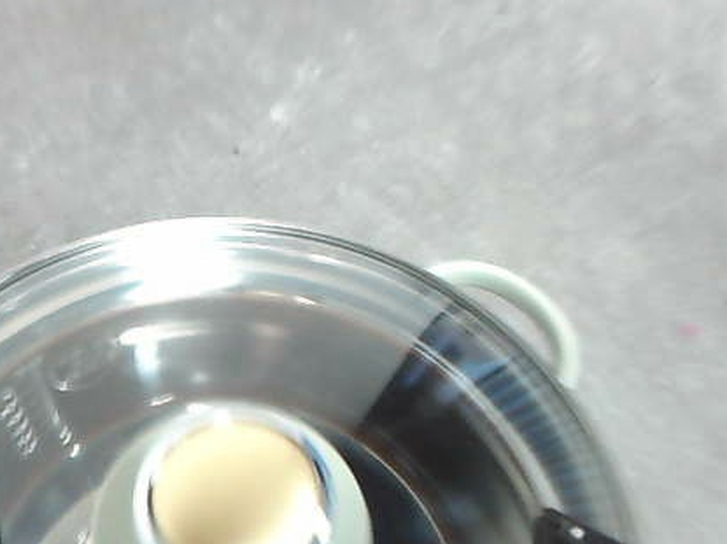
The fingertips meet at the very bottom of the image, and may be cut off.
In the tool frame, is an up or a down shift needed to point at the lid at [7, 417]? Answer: down
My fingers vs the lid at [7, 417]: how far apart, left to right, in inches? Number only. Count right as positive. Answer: -3.6
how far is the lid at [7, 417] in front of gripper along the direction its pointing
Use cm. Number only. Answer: 14.5
